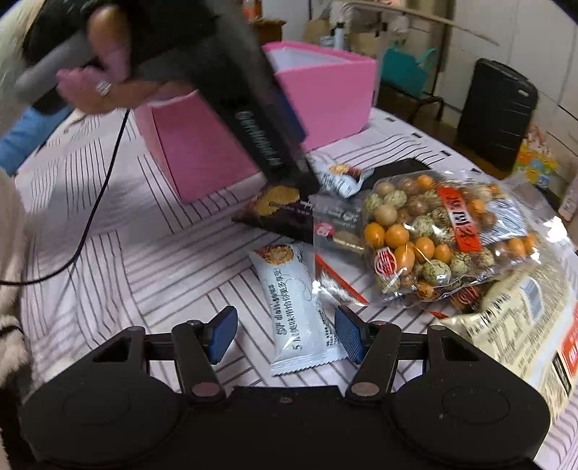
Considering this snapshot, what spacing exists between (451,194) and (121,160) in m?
0.407

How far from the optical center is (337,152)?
0.313m

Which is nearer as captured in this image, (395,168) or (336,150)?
(395,168)

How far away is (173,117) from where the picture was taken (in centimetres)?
18.8

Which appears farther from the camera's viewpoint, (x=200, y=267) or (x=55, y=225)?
(x=55, y=225)

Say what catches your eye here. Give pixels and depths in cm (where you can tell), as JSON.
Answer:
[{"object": "box", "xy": [325, 86], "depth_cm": 25.7}, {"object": "white-blue snack bar", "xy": [296, 307], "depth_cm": 17.2}, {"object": "cream rice-cracker bag", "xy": [520, 325]}]

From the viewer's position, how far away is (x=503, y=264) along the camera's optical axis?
143 millimetres

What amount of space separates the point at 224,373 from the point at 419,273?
0.141 metres

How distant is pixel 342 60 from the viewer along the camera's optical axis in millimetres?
315

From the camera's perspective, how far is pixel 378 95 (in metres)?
1.181

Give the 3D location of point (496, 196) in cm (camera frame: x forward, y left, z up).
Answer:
(17.1, -17.5, 4.8)

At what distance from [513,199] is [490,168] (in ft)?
4.307

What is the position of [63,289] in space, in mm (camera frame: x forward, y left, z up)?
(196, 218, -35)

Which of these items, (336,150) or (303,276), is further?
(336,150)

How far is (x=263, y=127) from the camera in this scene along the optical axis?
0.104 meters

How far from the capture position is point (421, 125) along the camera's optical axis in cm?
126.3

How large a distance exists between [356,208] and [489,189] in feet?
0.398

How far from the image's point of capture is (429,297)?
0.155 m
